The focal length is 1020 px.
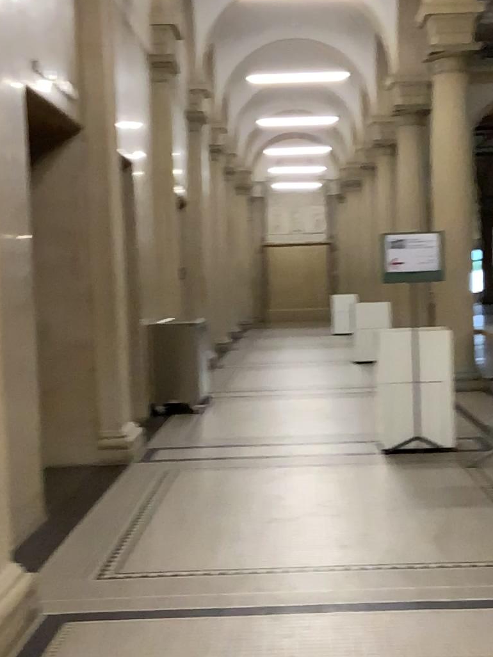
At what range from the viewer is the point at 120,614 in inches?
179

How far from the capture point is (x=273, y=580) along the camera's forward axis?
4.88m

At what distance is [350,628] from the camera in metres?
4.21

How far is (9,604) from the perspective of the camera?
4359mm
